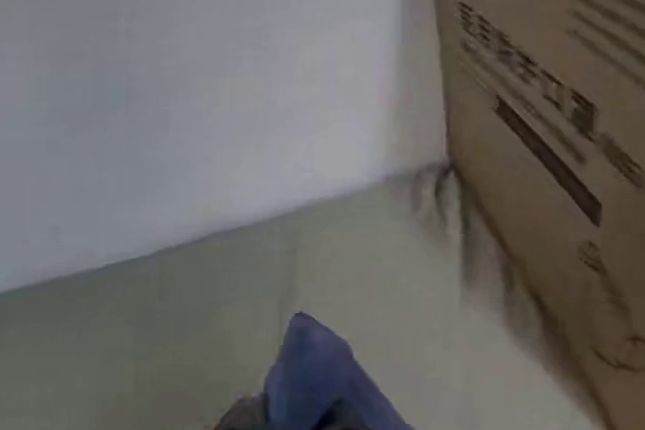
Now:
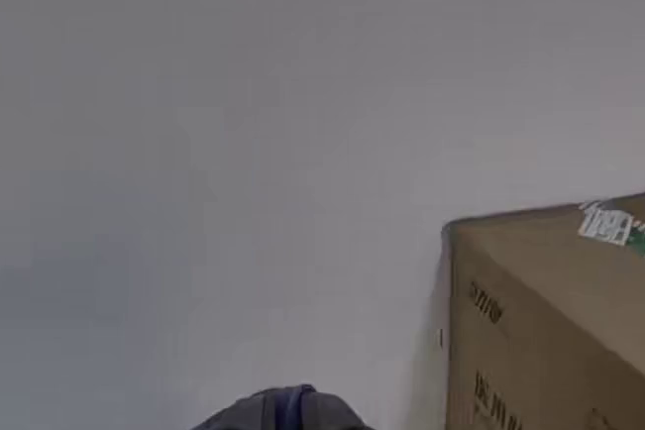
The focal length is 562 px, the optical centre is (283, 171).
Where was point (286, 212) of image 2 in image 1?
out of view
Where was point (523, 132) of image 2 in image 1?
out of view
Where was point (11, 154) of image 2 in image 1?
out of view
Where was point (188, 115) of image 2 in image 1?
out of view
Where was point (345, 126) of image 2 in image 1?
out of view
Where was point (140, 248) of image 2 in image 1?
out of view
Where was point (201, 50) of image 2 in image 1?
out of view
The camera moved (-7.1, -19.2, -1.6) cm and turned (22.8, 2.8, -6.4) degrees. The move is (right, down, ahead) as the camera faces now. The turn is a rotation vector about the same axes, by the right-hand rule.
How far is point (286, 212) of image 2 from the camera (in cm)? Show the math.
In image 1: out of view, so can't triangulate
Depth by eye ≈ 71.2 cm
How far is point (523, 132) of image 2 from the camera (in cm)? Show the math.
In image 1: out of view, so can't triangulate
Depth by eye ≈ 74.4 cm
